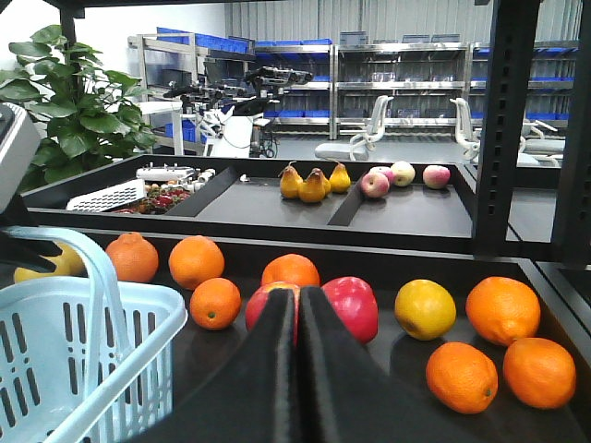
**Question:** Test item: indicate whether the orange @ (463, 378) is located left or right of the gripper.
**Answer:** right

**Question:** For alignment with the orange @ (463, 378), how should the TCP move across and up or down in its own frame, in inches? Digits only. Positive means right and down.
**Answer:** [7.0, 10.6]

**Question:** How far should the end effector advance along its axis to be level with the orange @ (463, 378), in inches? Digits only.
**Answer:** 11.1

